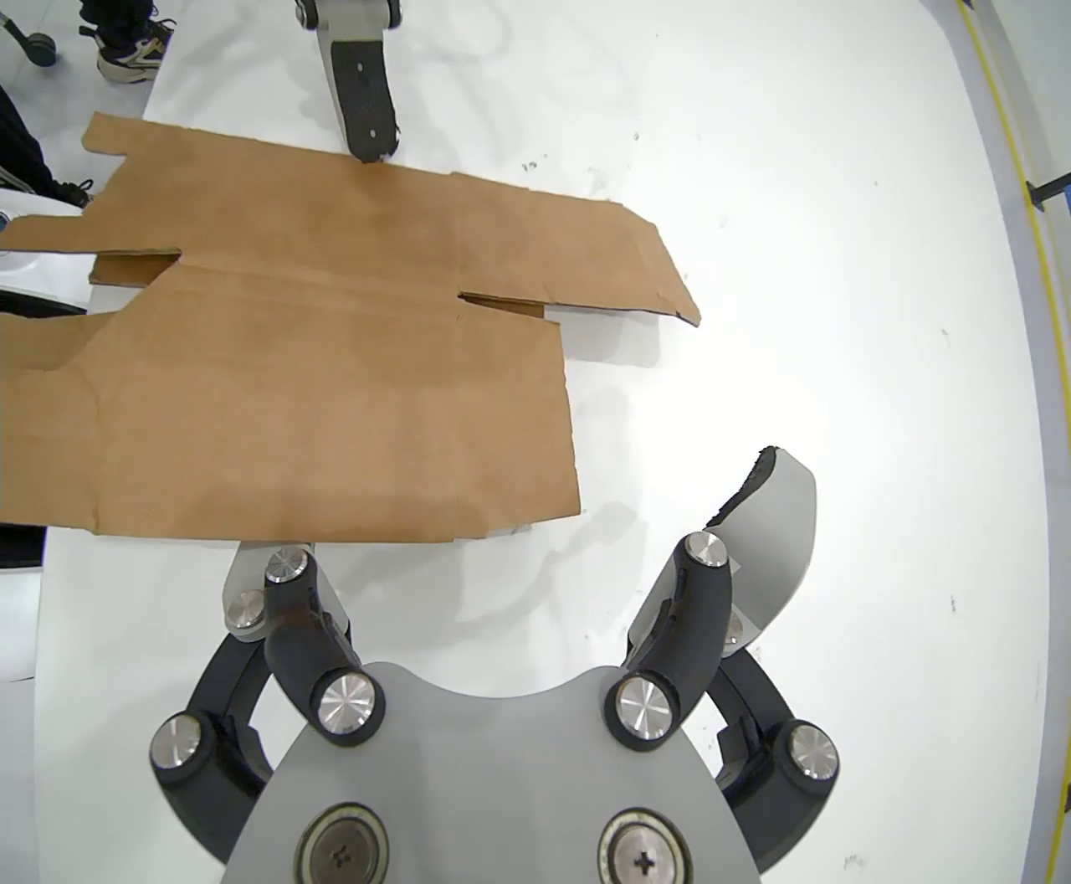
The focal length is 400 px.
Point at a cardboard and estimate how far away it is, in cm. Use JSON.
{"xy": [336, 354], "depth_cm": 14.5}
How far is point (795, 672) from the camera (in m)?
0.187
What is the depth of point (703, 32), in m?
0.217
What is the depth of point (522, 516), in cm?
15.7
